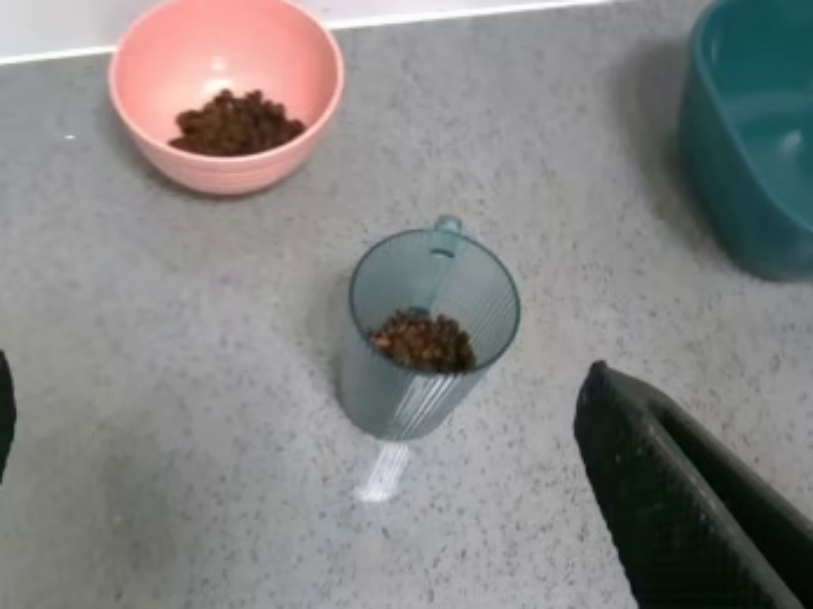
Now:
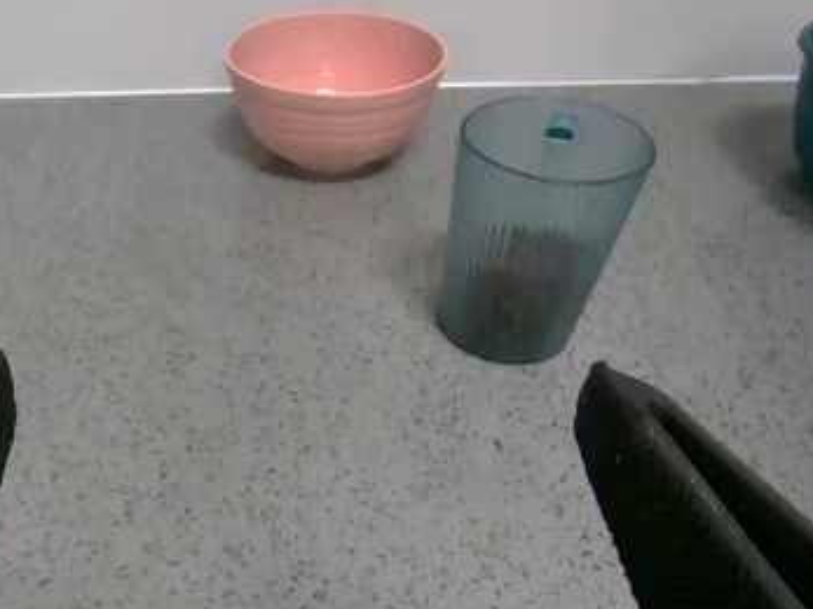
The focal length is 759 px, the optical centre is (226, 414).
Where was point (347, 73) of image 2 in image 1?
[240, 67]
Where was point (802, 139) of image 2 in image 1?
[683, 127]
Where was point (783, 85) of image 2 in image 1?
out of view
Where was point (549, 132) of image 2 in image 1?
[434, 251]
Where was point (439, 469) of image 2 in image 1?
[339, 566]
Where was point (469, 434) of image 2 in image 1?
[363, 525]
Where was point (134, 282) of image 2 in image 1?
[60, 368]
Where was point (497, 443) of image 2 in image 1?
[386, 532]
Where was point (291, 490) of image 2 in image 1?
[223, 601]
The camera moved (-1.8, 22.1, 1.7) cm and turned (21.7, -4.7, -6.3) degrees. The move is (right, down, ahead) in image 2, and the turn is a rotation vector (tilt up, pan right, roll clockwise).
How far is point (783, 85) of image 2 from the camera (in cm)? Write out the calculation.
Same point in image 1: out of view, so can't triangulate
Estimated depth ≈ 61.9 cm
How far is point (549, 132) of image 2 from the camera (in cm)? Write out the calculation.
Same point in image 1: (434, 251)
Lens distortion: small
Corrected for the turn = (434, 251) rotated by (-21.7, 4.7, 6.3) degrees = (503, 569)
Parallax in y = 569 - 132 = 437 px
Pixels from centre = 569 - 414 = 155 px
Depth = (focal length · move down - pixels from centre · move ahead) / parallax = (759 · 22.1 - 155 · 1.7) / 437 = (16773.9 - 263.5) / 437 = 16510.4 / 437 = 37.8 cm
